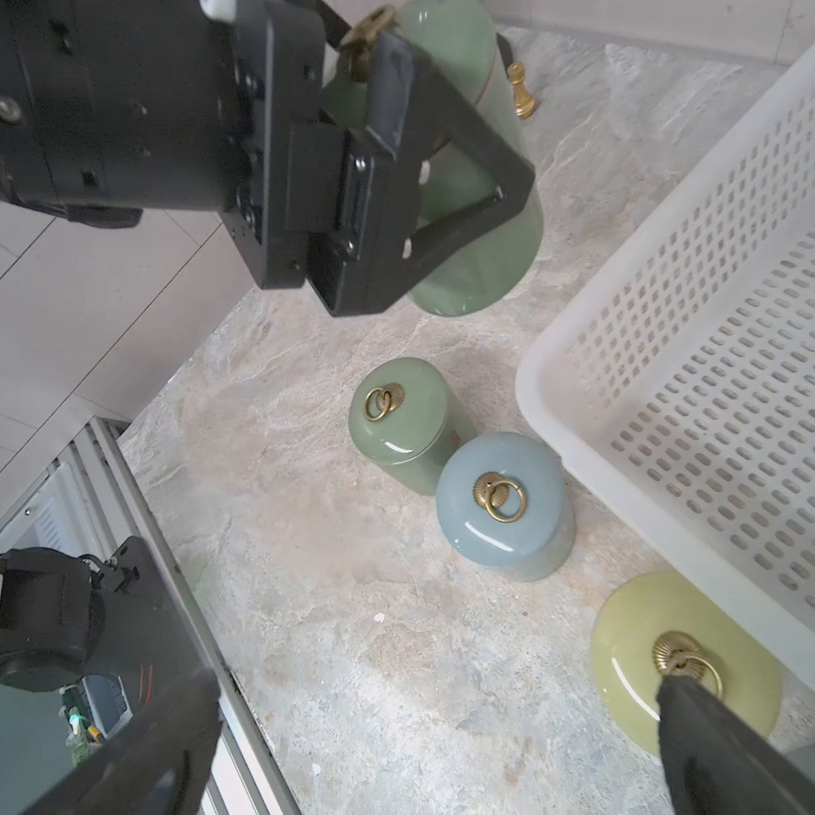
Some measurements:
Would a person facing the camera need to reach to their left to get the yellow-green canister at [637, 657]? Answer: yes
From the camera's viewpoint, would 'go right of the green canister at [481, 264]' be a good hint for finding the yellow-green canister at [637, 657]? Answer: yes
